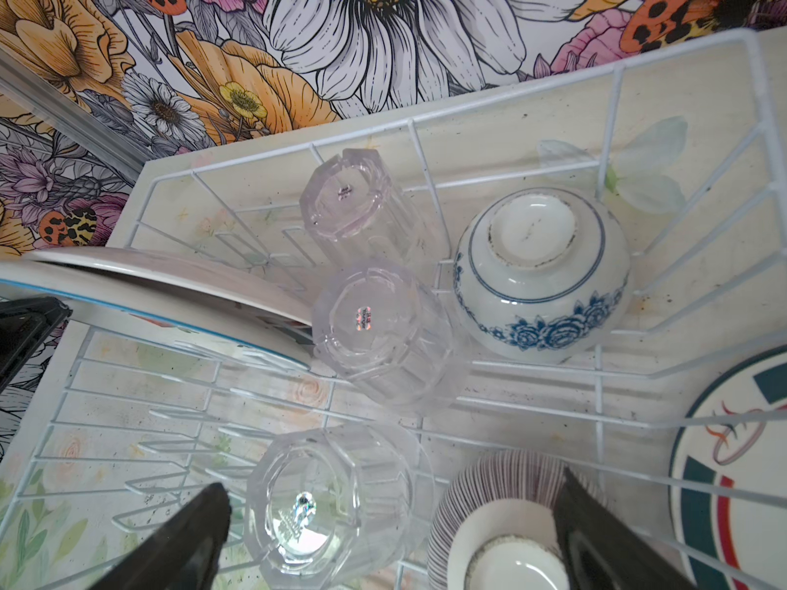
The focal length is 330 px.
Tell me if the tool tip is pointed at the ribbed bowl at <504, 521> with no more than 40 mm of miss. no
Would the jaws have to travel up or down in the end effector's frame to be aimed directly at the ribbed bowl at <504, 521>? In the end effector's frame, pointing straight at the ribbed bowl at <504, 521> requires the gripper to move down.
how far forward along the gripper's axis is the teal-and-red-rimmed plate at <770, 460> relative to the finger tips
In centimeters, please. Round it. It's 6 cm.
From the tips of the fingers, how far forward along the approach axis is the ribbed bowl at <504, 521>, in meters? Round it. About 0.03 m, forward only.
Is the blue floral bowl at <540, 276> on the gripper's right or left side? Right, I think.
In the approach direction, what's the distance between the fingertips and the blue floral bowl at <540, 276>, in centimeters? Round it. That'd be 11 cm.
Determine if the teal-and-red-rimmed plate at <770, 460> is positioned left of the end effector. no
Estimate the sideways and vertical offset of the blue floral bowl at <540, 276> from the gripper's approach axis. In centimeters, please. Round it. In gripper coordinates, pointing the fingers straight at the blue floral bowl at <540, 276> calls for a shift of 8 cm to the right and 2 cm up.
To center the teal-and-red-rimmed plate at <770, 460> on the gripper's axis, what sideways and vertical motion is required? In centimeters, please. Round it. It's 20 cm to the right and 5 cm down.
